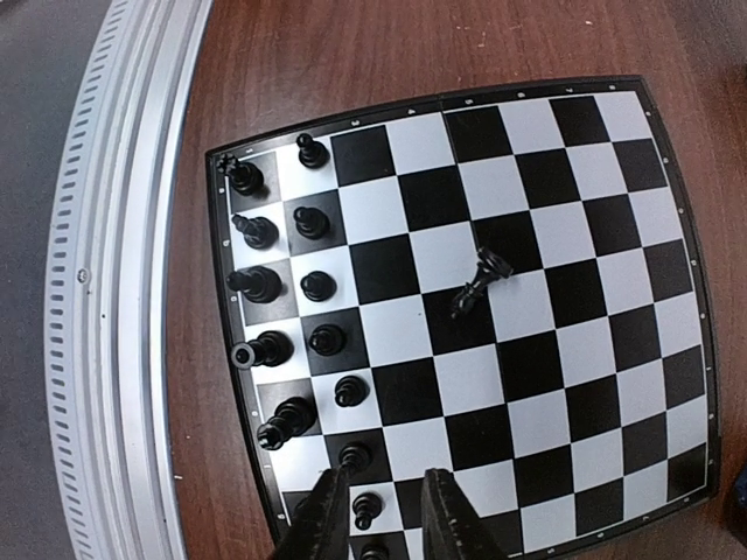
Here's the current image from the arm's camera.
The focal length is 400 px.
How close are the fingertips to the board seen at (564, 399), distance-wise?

approximately 13.2 cm

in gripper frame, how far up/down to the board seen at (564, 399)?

4.5 cm down

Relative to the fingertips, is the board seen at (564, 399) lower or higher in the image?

higher

